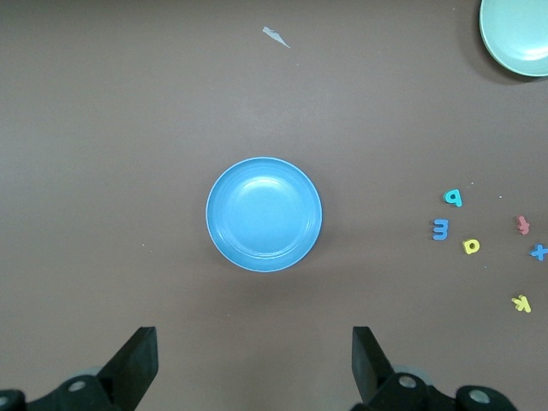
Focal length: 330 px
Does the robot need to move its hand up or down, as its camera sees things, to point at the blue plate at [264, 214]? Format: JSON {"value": "up"}
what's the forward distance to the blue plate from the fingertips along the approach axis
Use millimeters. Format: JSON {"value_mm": 415}
